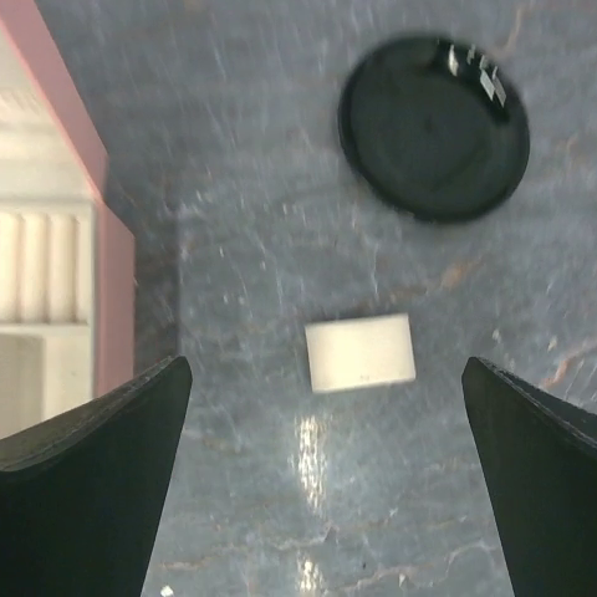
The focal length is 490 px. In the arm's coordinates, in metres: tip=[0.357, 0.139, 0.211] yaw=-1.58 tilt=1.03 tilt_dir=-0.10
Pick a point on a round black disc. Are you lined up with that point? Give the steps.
Round black disc: pixel (432, 121)
Going straight down, the gripper lands at: (286, 372)
Gap right in the image: about 0.108 m
Gap up in the image: about 0.191 m
Image right, in the arm's axes = (cos(yaw), sin(yaw)) = (cos(-1.58), sin(-1.58)) = (-0.009, -1.000)
Image up, in the arm's axes = (-sin(yaw), cos(yaw)) = (1.000, -0.009)
Move = gap right * image right + gap up * image up = 0.108 * (-0.009, -1.000) + 0.191 * (1.000, -0.009) = (0.190, -0.110) m
New position = tip + move = (0.357, 0.139) + (0.190, -0.110) = (0.547, 0.029) m
Length of the move = sqrt(0.190^2 + (-0.110)^2) = 0.220 m
Lined up (within 0.02 m)? 0.220 >= 0.02, so no
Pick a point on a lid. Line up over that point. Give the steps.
Lid: pixel (18, 137)
Going straight down, the gripper lands at: (286, 372)
Gap right in the image: about -0.136 m
Gap up in the image: about 0.110 m
Image right, in the arm's axes = (cos(yaw), sin(yaw)) = (cos(-1.58), sin(-1.58)) = (-0.009, -1.000)
Image up, in the arm's axes = (-sin(yaw), cos(yaw)) = (1.000, -0.009)
Move = gap right * image right + gap up * image up = -0.136 * (-0.009, -1.000) + 0.110 * (1.000, -0.009) = (0.111, 0.135) m
New position = tip + move = (0.357, 0.139) + (0.111, 0.135) = (0.468, 0.274) m
Length of the move = sqrt(0.111^2 + 0.135^2) = 0.175 m
Lined up before moving (within 0.02 m)? 0.175 >= 0.02, so no
